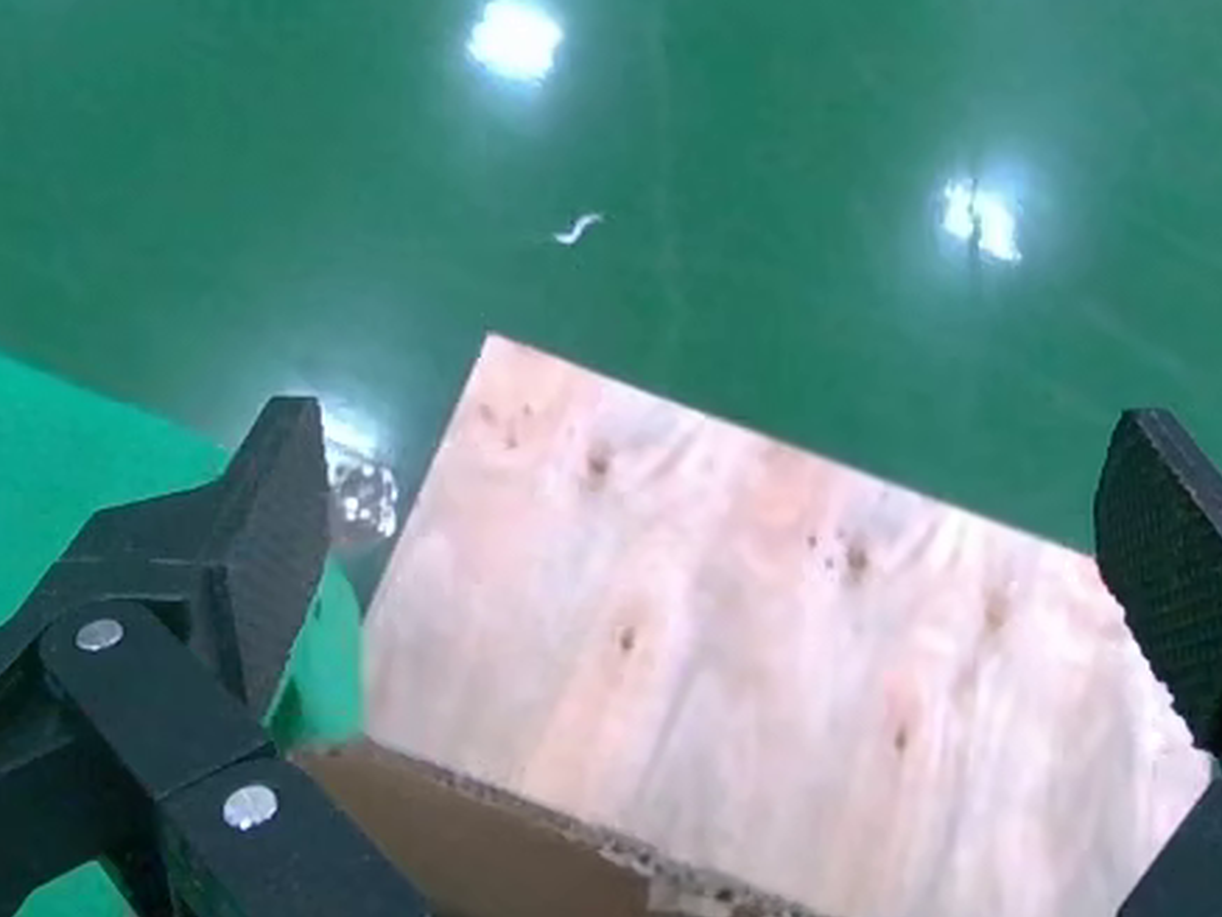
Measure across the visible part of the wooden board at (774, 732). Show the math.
Physical size ≈ 20.5 cm
Endpoints: (723, 871), (869, 478)
Size in the image = √((869 - 723)² + (871 - 478)²) = 419 px
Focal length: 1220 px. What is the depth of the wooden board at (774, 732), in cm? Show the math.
Depth = focal length · physical size / size in the image = 1220 · 20.5 / 419 = 59.7 cm
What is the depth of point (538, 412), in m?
0.611
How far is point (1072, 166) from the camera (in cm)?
75.6
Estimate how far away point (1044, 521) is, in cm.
64.2
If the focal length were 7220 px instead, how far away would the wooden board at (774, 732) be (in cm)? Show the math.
Depth = focal length · physical size / size in the image = 7220 · 20.5 / 419 = 353.2 cm
